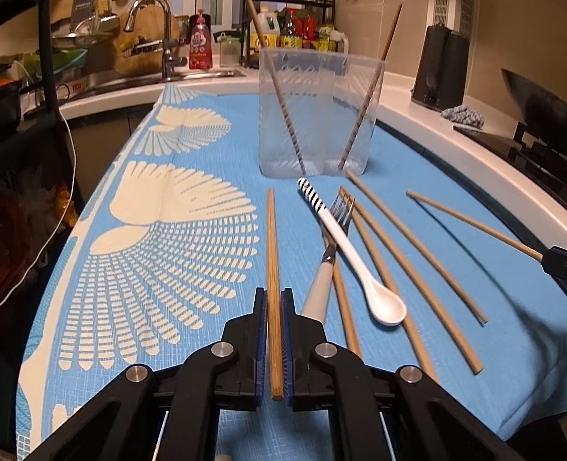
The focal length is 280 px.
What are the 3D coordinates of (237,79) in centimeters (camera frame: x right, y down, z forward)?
(-12.8, -42.8, 69.2)

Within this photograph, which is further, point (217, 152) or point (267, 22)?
point (267, 22)

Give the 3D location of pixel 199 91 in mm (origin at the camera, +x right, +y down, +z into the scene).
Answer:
(-220, -369, 640)

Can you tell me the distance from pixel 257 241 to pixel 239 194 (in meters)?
0.078

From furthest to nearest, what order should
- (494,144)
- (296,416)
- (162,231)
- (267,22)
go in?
(267,22) > (494,144) > (162,231) > (296,416)

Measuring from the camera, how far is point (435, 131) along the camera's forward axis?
15.95 inches

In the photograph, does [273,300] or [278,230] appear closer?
[273,300]

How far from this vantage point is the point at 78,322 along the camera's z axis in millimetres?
140

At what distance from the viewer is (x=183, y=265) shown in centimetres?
20.5

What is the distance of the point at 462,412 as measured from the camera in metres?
0.046

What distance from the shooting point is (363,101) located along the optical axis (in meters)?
0.295

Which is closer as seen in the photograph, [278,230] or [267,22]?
[278,230]

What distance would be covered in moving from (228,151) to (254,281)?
0.244 meters

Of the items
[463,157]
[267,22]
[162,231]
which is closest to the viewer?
[162,231]

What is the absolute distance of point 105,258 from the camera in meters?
0.188

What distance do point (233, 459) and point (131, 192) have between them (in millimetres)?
269

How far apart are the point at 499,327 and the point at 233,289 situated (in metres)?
0.222

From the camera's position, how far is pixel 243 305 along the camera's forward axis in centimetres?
18.3

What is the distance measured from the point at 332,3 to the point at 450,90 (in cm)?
78.6

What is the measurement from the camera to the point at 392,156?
0.422m

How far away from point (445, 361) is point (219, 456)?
15.0 cm

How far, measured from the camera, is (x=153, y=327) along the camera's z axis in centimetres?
15.6

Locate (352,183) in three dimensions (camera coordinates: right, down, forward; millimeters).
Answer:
(87, -58, 333)
